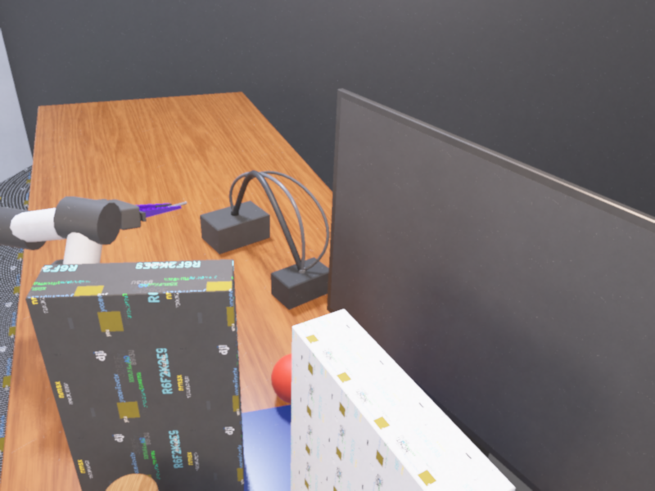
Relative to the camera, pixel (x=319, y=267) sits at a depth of 1052mm.
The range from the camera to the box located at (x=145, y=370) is 577mm.
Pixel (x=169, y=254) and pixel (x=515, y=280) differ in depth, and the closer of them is pixel (x=515, y=280).
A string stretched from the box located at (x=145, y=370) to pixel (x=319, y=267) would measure 513mm.
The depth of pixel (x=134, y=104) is 1985mm.
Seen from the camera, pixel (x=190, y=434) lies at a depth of 632mm.
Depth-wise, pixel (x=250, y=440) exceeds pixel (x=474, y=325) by 135mm.
